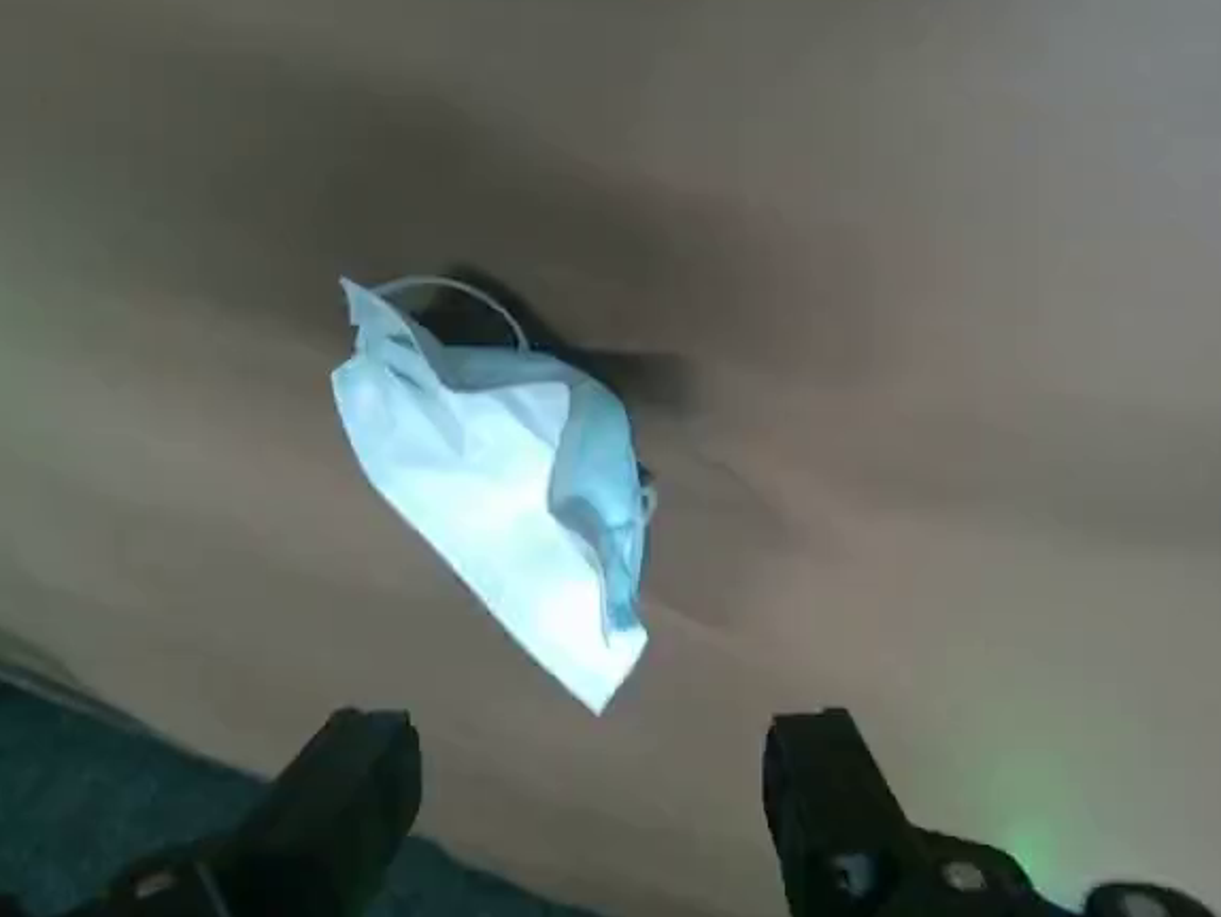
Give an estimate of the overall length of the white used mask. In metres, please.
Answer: 0.142 m.
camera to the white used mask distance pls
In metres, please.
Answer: 0.274 m.
